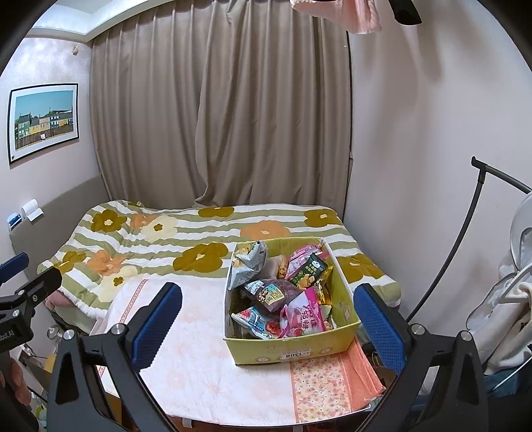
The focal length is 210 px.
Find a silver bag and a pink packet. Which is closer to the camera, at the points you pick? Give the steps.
Silver bag: at (247, 266), depth ≈ 41.6 cm
Pink packet: at (304, 319), depth ≈ 34.2 cm
Comparison: 34.2 < 41.6
Closer: pink packet
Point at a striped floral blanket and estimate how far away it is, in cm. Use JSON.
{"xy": [186, 239], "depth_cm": 115.1}
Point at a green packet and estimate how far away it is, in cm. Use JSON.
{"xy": [309, 271], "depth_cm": 43.9}
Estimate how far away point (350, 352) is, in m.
0.336
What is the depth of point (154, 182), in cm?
158.0
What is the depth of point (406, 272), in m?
0.830
